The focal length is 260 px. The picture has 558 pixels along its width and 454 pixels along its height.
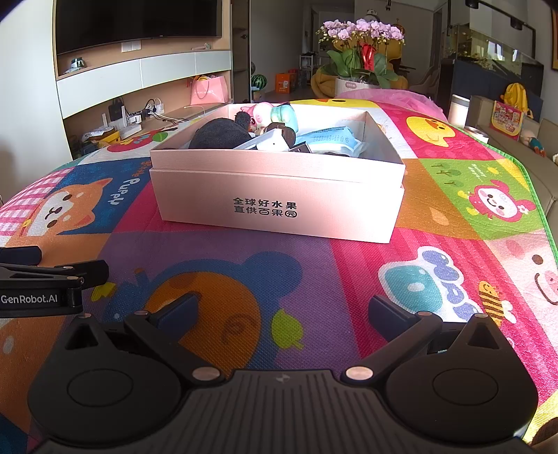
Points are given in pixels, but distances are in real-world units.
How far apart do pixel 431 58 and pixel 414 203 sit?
5297 millimetres

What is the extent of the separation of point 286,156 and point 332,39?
115.6 centimetres

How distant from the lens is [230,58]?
1901mm

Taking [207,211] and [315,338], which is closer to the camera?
[315,338]

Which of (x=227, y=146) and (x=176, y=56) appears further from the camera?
(x=176, y=56)

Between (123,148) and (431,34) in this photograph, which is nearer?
(123,148)

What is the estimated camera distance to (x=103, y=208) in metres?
0.236

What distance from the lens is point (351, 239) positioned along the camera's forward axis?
19.6cm

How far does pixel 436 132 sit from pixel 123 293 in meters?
0.544

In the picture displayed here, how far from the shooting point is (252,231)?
205mm

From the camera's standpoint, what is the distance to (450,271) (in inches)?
7.09

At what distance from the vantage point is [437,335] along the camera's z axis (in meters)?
0.073

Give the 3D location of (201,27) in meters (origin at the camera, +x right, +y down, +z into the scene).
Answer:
(-0.651, -1.656, 1.516)

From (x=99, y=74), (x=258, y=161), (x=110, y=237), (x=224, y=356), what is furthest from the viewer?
(x=99, y=74)

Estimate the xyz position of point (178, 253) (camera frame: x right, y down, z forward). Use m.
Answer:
(-0.079, 0.013, 0.184)

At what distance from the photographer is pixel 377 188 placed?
16.6cm

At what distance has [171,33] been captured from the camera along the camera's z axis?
1.274 m

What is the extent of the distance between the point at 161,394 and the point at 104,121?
175.4 cm

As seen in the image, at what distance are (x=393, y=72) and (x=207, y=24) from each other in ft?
5.292

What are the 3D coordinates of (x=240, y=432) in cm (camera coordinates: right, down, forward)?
(-0.8, 3.7, 3.8)

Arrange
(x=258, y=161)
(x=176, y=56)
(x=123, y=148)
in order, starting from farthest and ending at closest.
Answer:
(x=176, y=56) → (x=123, y=148) → (x=258, y=161)

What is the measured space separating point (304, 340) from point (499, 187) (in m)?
0.398

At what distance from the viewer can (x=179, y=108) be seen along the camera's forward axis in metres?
1.852
